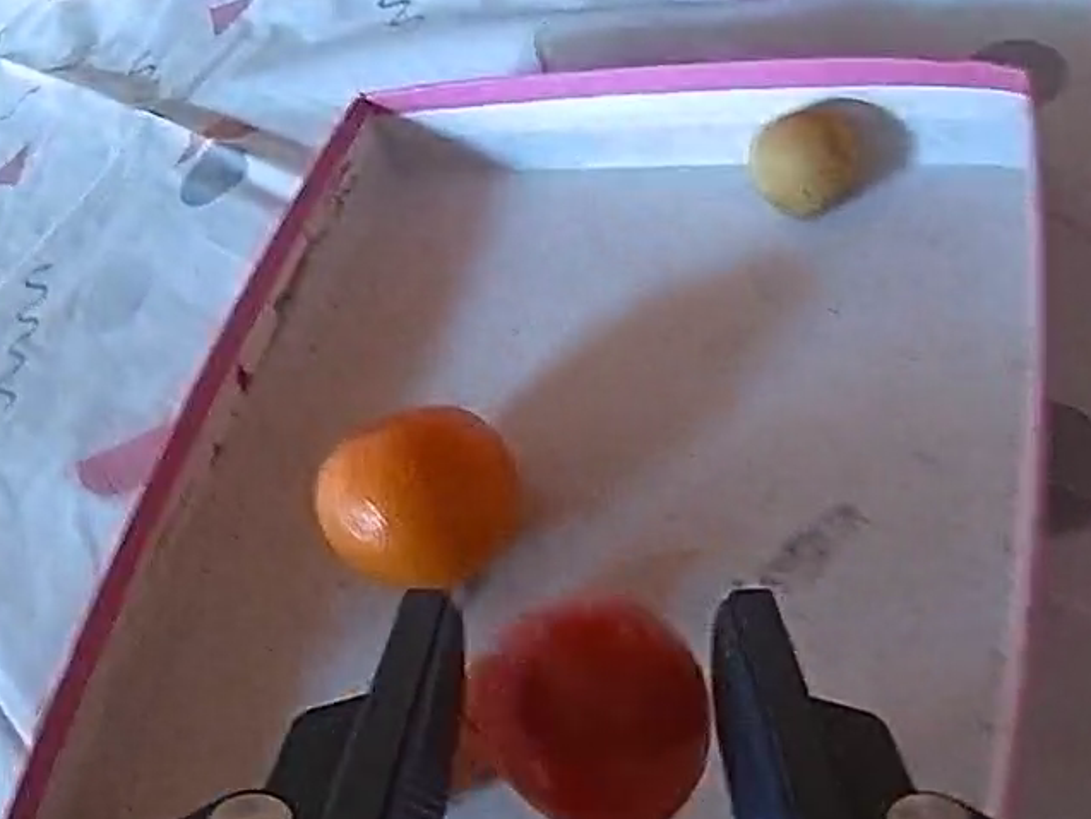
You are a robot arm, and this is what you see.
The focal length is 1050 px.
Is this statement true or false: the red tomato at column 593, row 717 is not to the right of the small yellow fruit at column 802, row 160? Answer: True.
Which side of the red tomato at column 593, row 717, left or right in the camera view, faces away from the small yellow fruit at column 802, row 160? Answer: Left.
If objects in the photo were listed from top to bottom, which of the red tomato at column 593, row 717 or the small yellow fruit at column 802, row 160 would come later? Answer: The red tomato.
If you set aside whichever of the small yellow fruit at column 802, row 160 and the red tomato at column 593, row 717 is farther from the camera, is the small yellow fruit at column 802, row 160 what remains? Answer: No.
